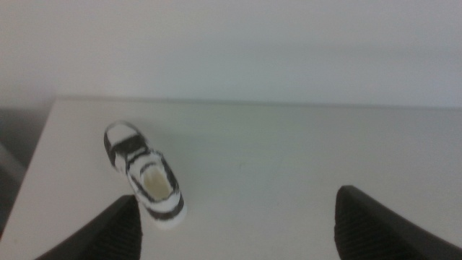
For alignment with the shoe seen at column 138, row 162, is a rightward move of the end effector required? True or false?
False.

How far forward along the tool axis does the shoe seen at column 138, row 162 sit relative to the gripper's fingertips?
9.6 in.

